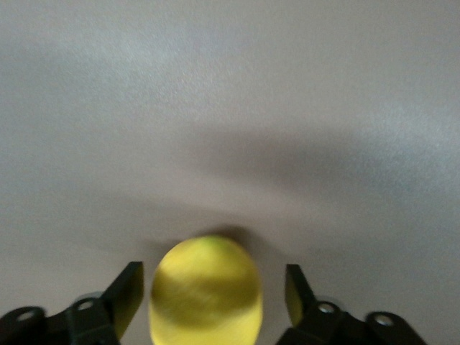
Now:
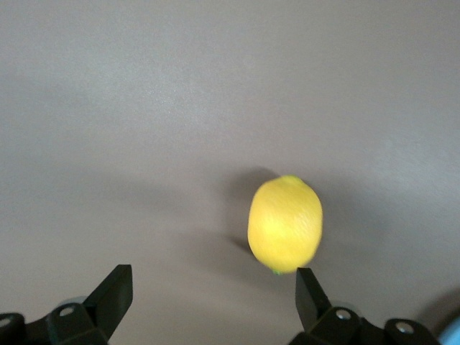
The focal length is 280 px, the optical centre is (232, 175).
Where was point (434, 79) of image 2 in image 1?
[431, 56]
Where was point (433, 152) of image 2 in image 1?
[430, 174]
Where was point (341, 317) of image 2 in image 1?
on the gripper
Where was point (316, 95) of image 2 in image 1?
[241, 93]
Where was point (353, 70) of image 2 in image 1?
[298, 47]
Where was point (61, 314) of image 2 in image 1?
on the gripper
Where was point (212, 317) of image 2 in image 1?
out of view
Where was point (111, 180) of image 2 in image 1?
out of view
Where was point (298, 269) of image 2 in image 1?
on the gripper
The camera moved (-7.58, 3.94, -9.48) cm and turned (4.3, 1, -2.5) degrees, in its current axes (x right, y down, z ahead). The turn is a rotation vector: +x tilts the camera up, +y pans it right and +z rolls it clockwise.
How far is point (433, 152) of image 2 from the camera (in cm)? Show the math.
Same point in image 1: (430, 174)
Lens distortion: small
Without the rotation = (430, 174) rotated by (-4.3, -1, 2.5) degrees = (423, 203)
Disparity in y = 203 − 152 = 51 px
Pixels from centre = 203 − 175 = 28 px
Depth = (focal length × move down − pixels from centre × move ahead) ÷ disparity = (280 × 3.94 − 28 × (-9.48)) ÷ 51 = (1103.2 − (-265.44)) ÷ 51 = 1368.64 ÷ 51 = 26.8 cm
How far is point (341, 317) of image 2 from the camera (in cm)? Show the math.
Same point in image 1: it moves with the camera, so can't triangulate
Estimated depth ≈ 10.3 cm
